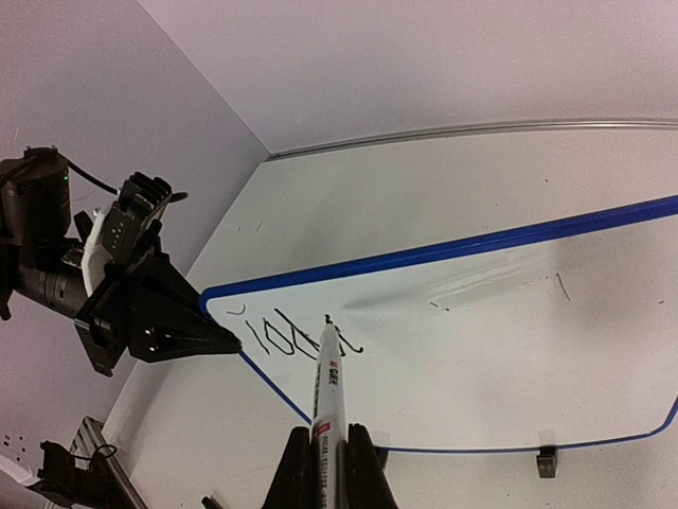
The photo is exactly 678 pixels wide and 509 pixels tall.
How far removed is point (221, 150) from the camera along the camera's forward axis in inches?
31.54

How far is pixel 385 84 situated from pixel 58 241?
531 mm

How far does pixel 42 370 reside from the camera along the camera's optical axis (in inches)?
20.77

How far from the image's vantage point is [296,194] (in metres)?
0.68

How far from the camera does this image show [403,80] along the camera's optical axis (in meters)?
0.54

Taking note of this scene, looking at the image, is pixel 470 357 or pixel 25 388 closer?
pixel 470 357

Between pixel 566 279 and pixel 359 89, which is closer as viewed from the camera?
pixel 566 279

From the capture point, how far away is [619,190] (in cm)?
32.5

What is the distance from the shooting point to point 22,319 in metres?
0.50

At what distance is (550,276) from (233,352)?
20.9cm

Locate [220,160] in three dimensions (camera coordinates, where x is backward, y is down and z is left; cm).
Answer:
(-80.0, -22.2, 25.2)

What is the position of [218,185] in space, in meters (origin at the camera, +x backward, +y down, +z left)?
(-0.805, -0.165, 0.256)

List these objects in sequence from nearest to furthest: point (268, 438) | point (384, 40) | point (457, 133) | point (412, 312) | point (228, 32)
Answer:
1. point (412, 312)
2. point (268, 438)
3. point (384, 40)
4. point (457, 133)
5. point (228, 32)

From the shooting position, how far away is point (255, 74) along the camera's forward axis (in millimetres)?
670

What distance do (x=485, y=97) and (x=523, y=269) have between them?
461 millimetres

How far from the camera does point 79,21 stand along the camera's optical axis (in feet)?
1.65

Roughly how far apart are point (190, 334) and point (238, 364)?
27.6 cm

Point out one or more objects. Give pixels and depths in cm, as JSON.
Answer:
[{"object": "white marker pen", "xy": [326, 384], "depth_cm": 12.1}]
